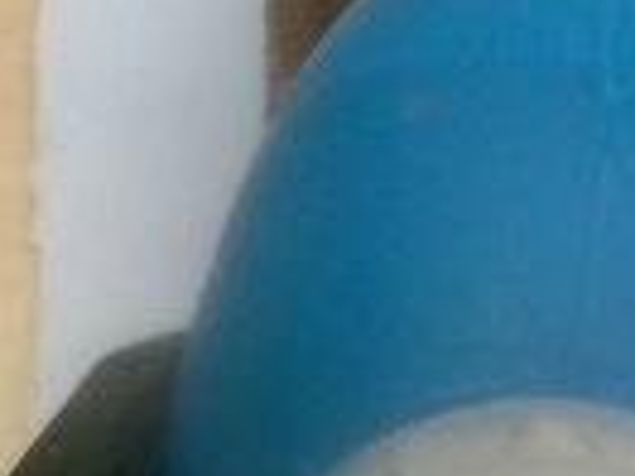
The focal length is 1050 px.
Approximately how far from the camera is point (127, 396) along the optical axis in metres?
0.087

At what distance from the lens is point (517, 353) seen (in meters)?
0.065

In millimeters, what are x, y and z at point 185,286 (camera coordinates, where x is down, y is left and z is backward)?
(22, 56, -457)

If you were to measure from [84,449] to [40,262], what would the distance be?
40.3cm

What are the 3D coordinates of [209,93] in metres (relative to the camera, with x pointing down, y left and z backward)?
(-0.060, 0.045, -0.454)

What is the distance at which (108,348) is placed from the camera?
46.3 cm

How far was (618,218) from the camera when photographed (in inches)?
2.67

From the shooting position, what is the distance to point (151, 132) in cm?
45.7

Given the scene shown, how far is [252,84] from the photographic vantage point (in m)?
0.451

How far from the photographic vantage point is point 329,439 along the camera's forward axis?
6.8cm

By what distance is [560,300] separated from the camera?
0.066 m

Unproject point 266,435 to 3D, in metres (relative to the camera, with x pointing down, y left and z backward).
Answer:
(0.014, 0.003, -0.071)

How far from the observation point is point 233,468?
0.072m

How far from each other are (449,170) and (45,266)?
1.365 ft
